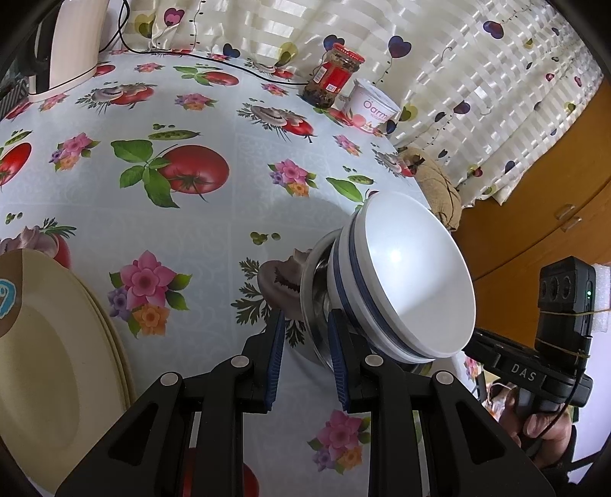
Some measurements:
<question>i need the depth for the red-lidded jar @ (333, 75)</question>
<answer>32.2cm.</answer>
<question>i need the depth for the bench @ (214, 229)</question>
<answer>16.9cm.</answer>
<question>i need the depth for the shiny metal bowl @ (315, 291)</question>
<answer>14.2cm.</answer>
<question>i need the depth for the yogurt tub @ (372, 111)</question>
<answer>38.2cm.</answer>
<question>i need the depth for the surface at (345, 302)</question>
<answer>11.5cm.</answer>
<question>i need the depth for the surface at (166, 158)</question>
<answer>17.6cm.</answer>
<question>Estimate the distance from the camera to the surface at (340, 317).</question>
<answer>10.7cm.</answer>
